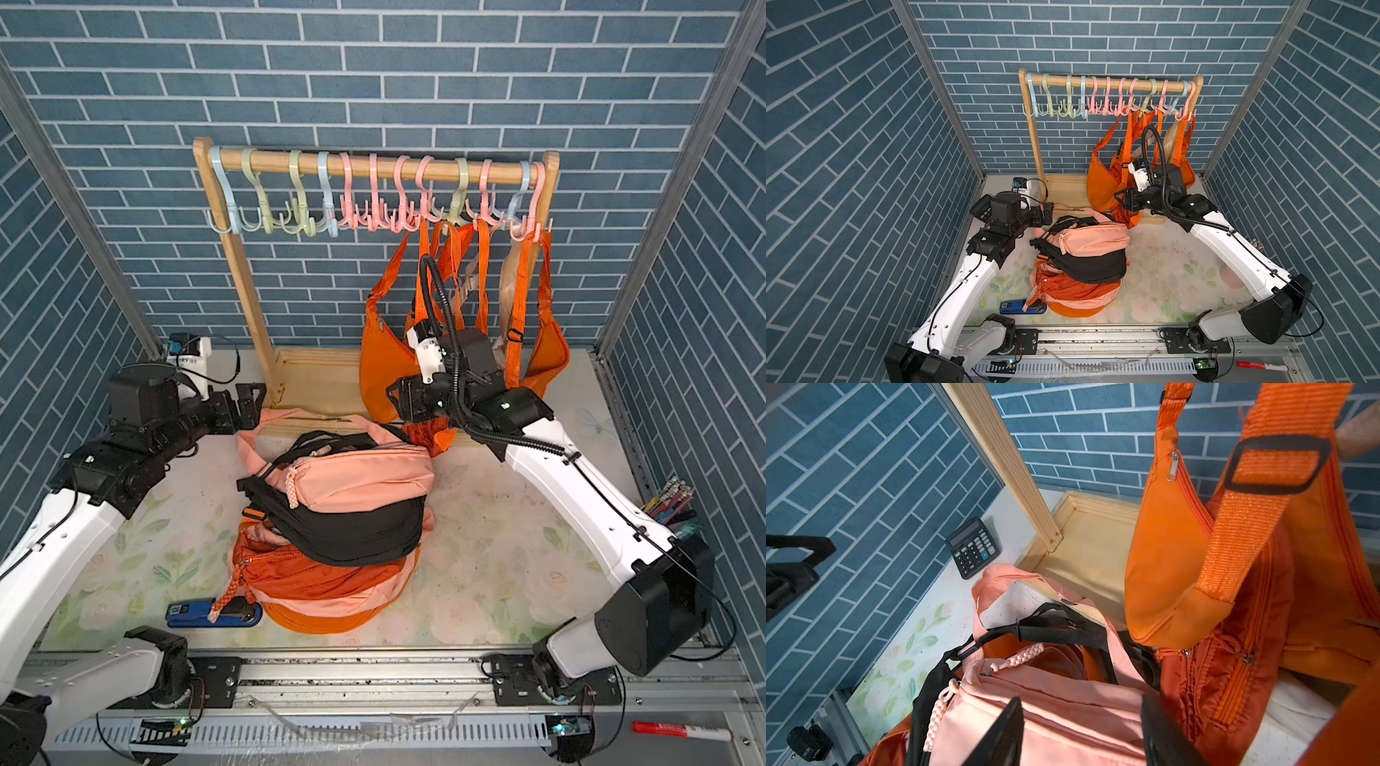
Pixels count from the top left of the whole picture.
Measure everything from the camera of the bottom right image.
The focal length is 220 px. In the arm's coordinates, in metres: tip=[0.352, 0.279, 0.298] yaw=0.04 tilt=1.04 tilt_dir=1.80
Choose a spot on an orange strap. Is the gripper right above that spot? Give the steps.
Orange strap: at (1247, 522)
Going straight down, the gripper lands at: (1123, 715)
Gap right in the picture ≈ 0.090 m
Gap up in the picture ≈ 0.073 m
Picture right, in the arm's axes = (cos(yaw), sin(yaw)) = (cos(0.04), sin(0.04)) = (0.999, 0.040)
Picture up, in the arm's axes = (-sin(yaw), cos(yaw)) = (-0.040, 0.999)
Move = gap right × picture right + gap up × picture up = 0.090 × (0.999, 0.040) + 0.073 × (-0.040, 0.999) = (0.087, 0.077) m
Target = tip + move = (0.352, 0.279) + (0.087, 0.077) = (0.439, 0.356) m
Length of the move = √(0.087² + 0.077²) = 0.116 m
Lined up (within 0.02 m)? 0.116 ≥ 0.02, so no
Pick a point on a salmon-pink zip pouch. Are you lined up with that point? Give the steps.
Salmon-pink zip pouch: at (1048, 708)
Going straight down, the gripper lands at: (1123, 715)
Gap right in the picture ≈ -0.074 m
Gap up in the picture ≈ 0.006 m
Picture right, in the arm's axes = (cos(yaw), sin(yaw)) = (cos(0.04), sin(0.04)) = (0.999, 0.040)
Picture up, in the arm's axes = (-sin(yaw), cos(yaw)) = (-0.040, 0.999)
Move = gap right × picture right + gap up × picture up = -0.074 × (0.999, 0.040) + 0.006 × (-0.040, 0.999) = (-0.074, 0.003) m
Target = tip + move = (0.352, 0.279) + (-0.074, 0.003) = (0.278, 0.282) m
Length of the move = √((-0.074)² + 0.003²) = 0.074 m
Lined up (within 0.02 m)? 0.074 ≥ 0.02, so no
